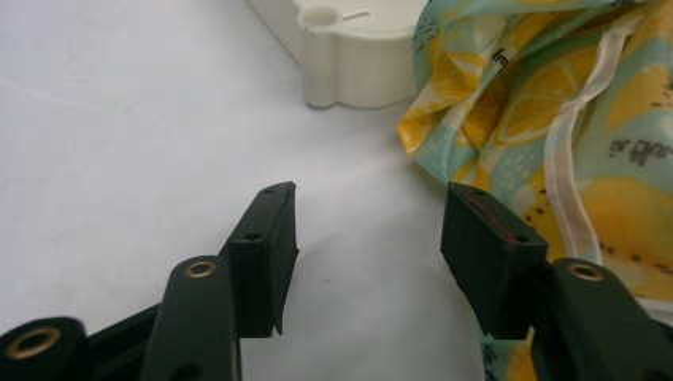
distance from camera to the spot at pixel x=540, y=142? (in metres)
Maybe 0.096 metres.
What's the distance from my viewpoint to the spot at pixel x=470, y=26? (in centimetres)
Roughly 9.8 centimetres.
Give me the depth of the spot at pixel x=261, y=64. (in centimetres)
Maybe 16.9 centimetres.
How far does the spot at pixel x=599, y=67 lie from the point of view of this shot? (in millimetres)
Its depth is about 96 millimetres.
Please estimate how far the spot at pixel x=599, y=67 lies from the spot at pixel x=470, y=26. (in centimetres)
Best guess: 3.7 centimetres.
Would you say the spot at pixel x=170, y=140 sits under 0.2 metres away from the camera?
yes
